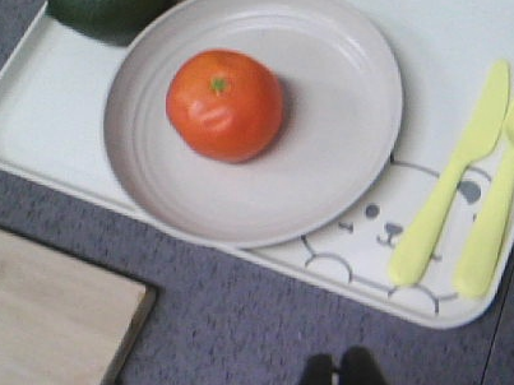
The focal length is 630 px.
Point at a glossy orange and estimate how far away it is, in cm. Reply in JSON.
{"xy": [225, 96], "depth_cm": 37.3}
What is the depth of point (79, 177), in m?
0.430
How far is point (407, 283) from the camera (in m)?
0.376
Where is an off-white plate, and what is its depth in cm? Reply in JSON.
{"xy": [332, 60], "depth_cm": 44.2}
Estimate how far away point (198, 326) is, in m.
0.390
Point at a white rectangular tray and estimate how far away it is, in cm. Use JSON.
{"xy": [454, 12], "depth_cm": 44.3}
